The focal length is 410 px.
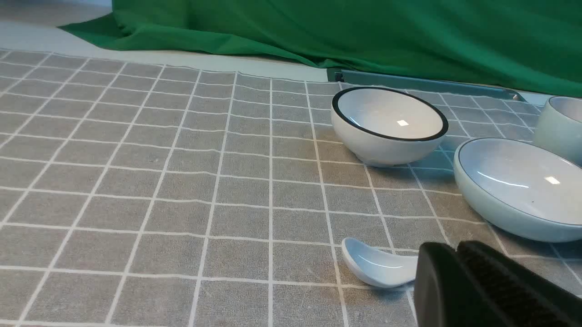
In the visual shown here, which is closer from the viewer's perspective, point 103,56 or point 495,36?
point 103,56

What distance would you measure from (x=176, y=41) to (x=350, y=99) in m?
0.297

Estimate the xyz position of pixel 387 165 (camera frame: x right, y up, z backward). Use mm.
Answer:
(95, 3, -411)

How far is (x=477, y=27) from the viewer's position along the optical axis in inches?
23.98

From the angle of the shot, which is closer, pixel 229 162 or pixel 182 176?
pixel 182 176

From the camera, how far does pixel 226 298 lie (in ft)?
0.868

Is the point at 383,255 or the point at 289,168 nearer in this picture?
the point at 383,255

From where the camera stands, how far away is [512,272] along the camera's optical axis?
0.096 m

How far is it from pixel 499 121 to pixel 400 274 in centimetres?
34.6

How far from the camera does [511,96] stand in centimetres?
62.7

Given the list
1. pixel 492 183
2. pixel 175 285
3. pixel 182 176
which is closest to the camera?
pixel 175 285

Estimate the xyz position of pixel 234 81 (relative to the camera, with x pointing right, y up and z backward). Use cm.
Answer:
(-7.7, 11.6, -54.4)

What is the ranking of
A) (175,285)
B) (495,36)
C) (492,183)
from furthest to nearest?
(495,36) → (492,183) → (175,285)

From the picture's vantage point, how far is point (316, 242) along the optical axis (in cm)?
31.7

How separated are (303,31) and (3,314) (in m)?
0.508

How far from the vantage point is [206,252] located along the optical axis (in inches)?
11.58

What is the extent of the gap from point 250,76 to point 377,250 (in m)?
0.342

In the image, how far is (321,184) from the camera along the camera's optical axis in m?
0.380

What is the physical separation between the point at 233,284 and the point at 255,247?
1.45 inches

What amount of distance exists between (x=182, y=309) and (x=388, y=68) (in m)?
0.495

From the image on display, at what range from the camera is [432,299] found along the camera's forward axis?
0.102 metres

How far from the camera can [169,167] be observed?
14.57 inches

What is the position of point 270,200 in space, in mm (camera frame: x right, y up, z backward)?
(-19, -27, -352)
